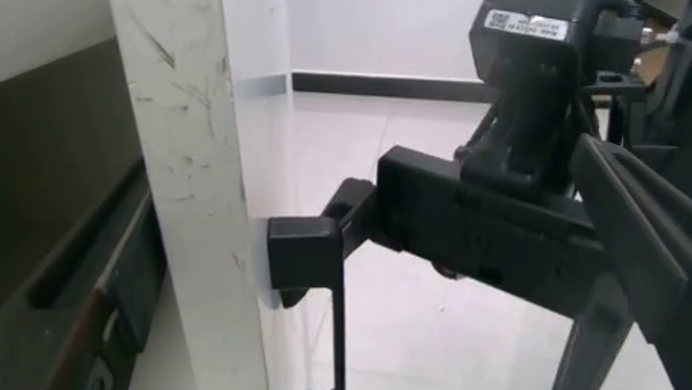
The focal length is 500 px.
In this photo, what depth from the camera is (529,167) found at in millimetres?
189

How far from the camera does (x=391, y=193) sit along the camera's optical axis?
222 mm

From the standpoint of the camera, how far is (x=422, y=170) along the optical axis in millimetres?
208

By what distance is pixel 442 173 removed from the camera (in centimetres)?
20.5

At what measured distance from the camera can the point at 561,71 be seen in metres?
0.18

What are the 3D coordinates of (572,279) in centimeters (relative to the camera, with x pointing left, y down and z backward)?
(-8.3, 3.1, -18.2)

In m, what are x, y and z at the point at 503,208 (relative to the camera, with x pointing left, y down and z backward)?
(-0.061, 0.005, -0.192)

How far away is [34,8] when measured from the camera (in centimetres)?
24.9

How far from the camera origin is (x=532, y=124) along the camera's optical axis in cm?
19.1

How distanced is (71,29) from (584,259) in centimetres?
28.8

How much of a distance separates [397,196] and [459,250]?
0.115 feet

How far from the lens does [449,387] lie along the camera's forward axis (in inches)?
26.20

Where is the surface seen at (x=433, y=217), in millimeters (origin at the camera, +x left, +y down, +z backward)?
(-37, 10, -213)

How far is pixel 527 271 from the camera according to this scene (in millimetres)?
193
